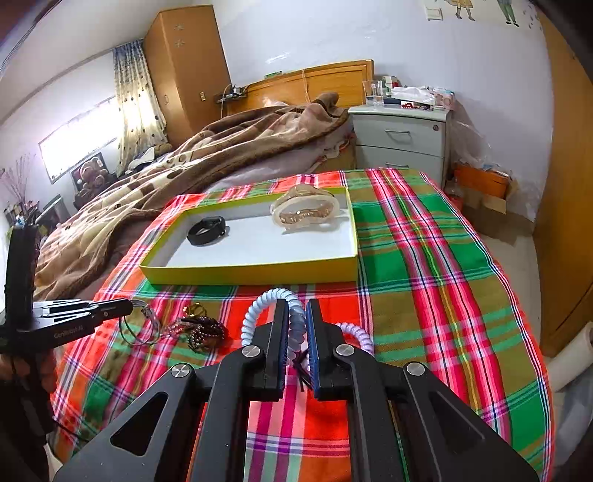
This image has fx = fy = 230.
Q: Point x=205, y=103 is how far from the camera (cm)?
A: 164.9
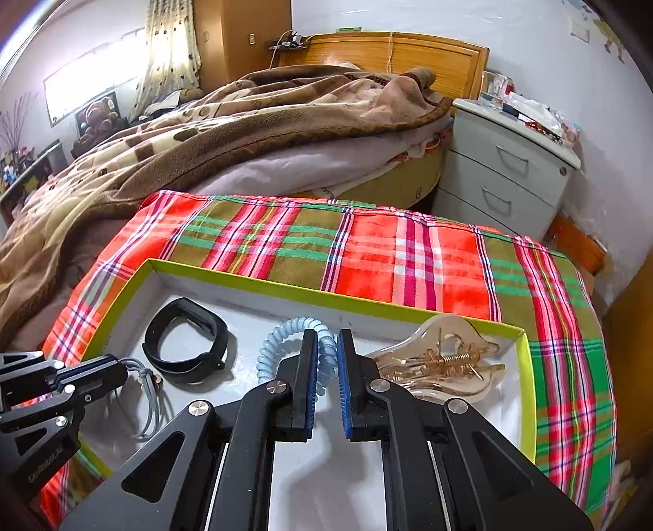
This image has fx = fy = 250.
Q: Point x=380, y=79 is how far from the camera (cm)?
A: 69.6
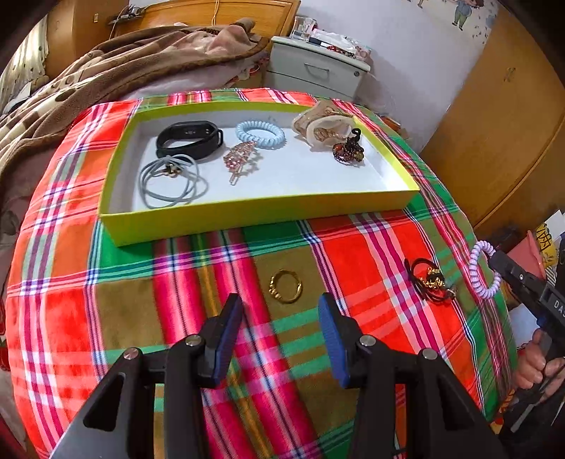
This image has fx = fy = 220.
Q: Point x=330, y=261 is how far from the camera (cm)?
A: 15.2
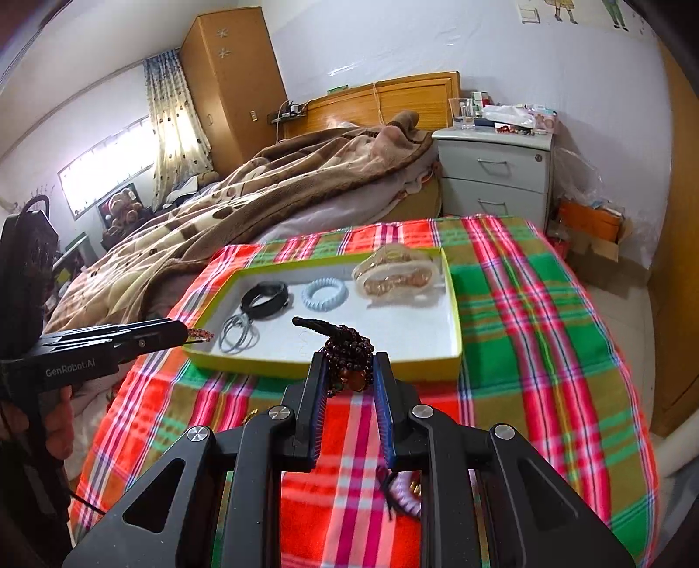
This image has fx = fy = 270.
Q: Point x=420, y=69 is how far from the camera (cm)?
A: 99.3
